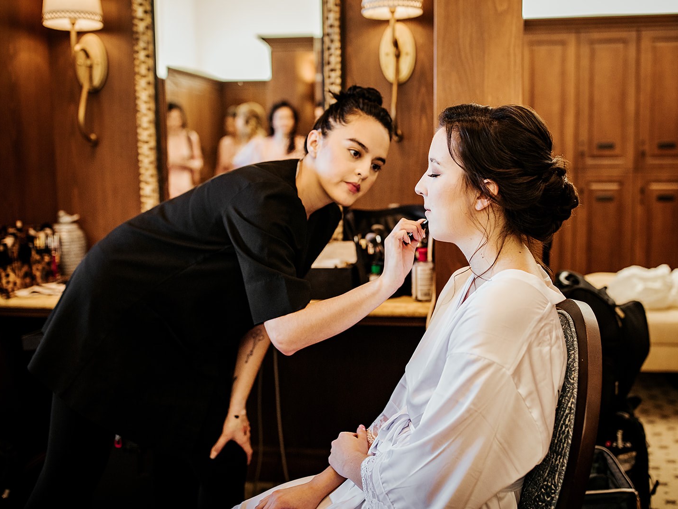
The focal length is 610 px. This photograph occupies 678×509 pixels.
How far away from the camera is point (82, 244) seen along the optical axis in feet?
8.69

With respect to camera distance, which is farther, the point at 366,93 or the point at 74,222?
the point at 74,222

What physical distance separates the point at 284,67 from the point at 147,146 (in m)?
0.68

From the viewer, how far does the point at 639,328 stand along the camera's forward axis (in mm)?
2227

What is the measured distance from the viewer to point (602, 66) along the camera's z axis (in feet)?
15.5

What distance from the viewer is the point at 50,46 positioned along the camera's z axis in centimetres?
262

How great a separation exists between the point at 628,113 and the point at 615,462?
370 centimetres

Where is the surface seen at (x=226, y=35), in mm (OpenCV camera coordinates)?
(-460, -896, 2501)

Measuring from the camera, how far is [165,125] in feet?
8.63

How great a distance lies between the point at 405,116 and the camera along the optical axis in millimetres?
2437

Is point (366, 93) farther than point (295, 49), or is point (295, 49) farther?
point (295, 49)

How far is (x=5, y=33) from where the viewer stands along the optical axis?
234 cm

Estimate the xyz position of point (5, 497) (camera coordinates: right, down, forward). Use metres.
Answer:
(-1.15, 0.84, 2.12)

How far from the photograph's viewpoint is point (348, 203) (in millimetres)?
1514

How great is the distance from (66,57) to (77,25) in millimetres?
179

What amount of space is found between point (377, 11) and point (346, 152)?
42.8 inches

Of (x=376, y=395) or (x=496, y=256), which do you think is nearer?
(x=496, y=256)

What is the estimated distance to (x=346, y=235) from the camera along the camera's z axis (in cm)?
250

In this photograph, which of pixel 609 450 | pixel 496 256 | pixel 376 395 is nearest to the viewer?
pixel 496 256

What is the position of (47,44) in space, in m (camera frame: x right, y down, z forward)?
(-1.24, -0.89, 2.61)

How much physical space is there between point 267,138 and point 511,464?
190 centimetres

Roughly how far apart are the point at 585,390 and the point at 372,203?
1662 mm

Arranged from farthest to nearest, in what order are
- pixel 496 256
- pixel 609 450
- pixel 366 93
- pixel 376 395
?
pixel 376 395 > pixel 609 450 > pixel 366 93 > pixel 496 256
